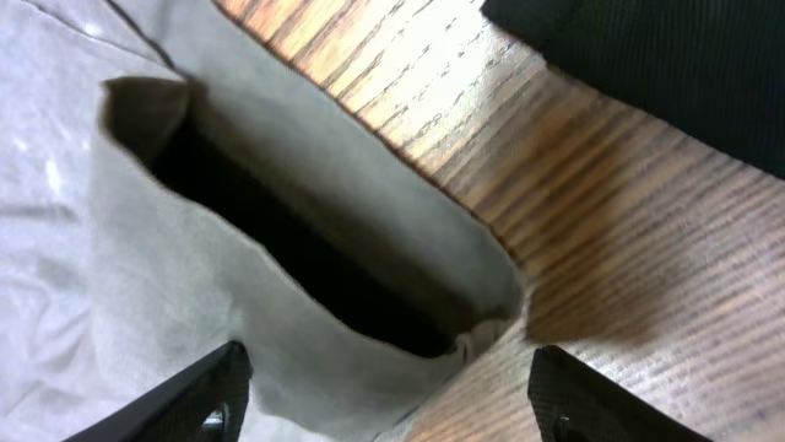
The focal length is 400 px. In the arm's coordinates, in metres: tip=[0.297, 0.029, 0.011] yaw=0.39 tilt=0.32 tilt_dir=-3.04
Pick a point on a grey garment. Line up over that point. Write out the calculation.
Grey garment: at (137, 281)
Going straight down, the gripper lands at: (388, 365)
Error right in the picture: about -0.072 m
Error up in the picture: about 0.012 m
Picture right, in the arm's axes = (cos(yaw), sin(yaw)) = (cos(0.39), sin(0.39)) = (0.925, 0.380)
Picture up, in the arm's axes = (-sin(yaw), cos(yaw)) = (-0.380, 0.925)
Move = error right * picture right + error up * picture up = -0.072 * (0.925, 0.380) + 0.012 * (-0.380, 0.925) = (-0.071, -0.016) m
Goal = tip + move = (0.297, 0.029) + (-0.071, -0.016) = (0.226, 0.013) m
Length of the move = sqrt((-0.071)^2 + (-0.016)^2) = 0.073 m
Lined up before moving (within 0.02 m)? 0.073 >= 0.02, so no
